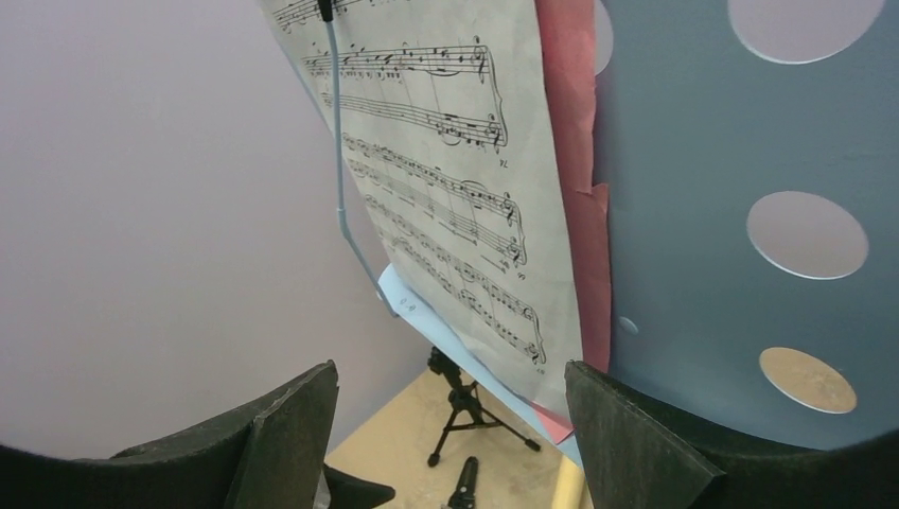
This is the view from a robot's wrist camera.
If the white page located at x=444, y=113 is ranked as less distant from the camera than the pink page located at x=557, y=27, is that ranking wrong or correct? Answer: wrong
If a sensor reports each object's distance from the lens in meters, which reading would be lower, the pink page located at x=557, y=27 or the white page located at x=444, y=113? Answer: the pink page
